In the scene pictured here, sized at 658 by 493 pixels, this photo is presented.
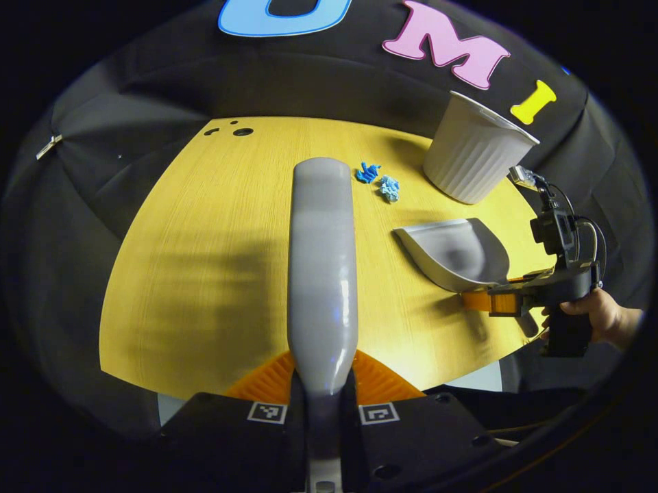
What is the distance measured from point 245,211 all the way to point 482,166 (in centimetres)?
45.4

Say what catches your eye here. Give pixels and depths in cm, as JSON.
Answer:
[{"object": "yellow desktop", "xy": [210, 259], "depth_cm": 27.2}, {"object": "white ribbed garbage bin", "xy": [473, 161], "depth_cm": 33.3}, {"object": "grey small broom", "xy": [323, 273], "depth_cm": 11.2}]

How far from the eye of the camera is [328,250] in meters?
0.12

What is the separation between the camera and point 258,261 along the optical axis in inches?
11.20

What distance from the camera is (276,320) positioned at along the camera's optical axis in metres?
0.24

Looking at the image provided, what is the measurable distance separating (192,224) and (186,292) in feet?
0.42

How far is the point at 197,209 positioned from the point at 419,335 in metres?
0.40

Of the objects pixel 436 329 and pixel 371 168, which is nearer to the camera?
pixel 436 329

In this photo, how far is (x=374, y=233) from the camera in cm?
33.8

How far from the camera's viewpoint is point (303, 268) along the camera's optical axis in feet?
0.37

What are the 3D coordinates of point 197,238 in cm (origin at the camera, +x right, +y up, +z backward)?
(-19.8, 1.4, -28.7)

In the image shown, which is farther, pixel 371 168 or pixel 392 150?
pixel 392 150

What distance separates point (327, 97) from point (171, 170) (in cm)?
46.9

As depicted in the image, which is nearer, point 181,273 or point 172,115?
point 181,273

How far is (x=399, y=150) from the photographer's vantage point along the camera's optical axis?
52.4cm

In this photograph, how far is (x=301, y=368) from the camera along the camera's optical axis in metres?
0.10

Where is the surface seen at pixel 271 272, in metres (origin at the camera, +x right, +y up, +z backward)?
(-0.076, -0.038, -0.279)

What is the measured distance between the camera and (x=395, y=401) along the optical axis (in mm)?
66
